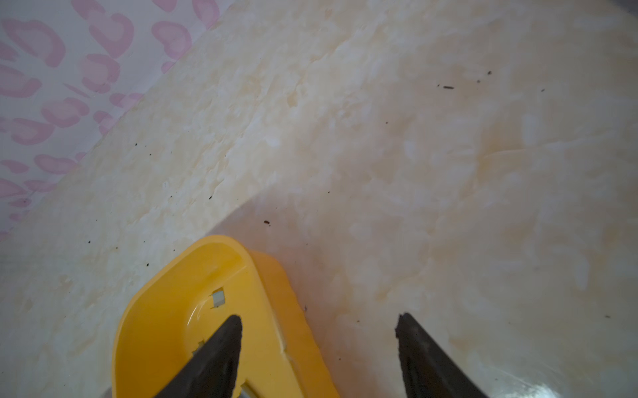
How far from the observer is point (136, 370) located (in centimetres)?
20.1

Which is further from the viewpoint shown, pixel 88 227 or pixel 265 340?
pixel 88 227

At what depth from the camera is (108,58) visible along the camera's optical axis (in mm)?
388

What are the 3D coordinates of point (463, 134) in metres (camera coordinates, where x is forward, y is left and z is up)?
(0.183, -0.120, 0.050)

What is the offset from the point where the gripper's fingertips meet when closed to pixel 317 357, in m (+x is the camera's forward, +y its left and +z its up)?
(0.079, -0.001, -0.064)

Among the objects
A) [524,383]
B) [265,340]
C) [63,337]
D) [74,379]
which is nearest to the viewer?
[524,383]

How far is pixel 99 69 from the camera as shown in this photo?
1.291 feet

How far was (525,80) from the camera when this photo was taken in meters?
0.175

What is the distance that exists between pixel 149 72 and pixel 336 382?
0.556 m

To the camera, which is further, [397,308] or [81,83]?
[81,83]

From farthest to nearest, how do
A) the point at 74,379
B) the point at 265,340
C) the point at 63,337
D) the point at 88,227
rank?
1. the point at 88,227
2. the point at 63,337
3. the point at 74,379
4. the point at 265,340

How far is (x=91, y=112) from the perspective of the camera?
440 mm

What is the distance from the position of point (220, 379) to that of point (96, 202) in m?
0.483

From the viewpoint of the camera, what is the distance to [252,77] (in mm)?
306

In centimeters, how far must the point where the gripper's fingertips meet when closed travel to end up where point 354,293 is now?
9.9

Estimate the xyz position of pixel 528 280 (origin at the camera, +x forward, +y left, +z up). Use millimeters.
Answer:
(147, -140, -50)

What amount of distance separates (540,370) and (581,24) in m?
0.234

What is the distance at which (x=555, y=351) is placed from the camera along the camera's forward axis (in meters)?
0.135

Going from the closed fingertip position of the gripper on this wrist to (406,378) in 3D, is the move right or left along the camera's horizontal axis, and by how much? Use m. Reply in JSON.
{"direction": "right", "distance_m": 0.034}

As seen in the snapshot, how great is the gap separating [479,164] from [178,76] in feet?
1.494

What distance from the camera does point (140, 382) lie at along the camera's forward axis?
7.82 inches

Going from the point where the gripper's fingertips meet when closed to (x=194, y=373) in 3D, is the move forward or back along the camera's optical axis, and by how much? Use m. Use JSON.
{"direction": "back", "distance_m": 0.030}

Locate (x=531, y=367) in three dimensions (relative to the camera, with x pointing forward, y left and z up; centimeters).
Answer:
(13.7, -13.2, -9.7)

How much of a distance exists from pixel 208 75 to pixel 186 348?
350 mm

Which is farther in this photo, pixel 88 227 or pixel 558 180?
pixel 88 227

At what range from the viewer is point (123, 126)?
423 millimetres

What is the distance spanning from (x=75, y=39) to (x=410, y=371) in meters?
0.579
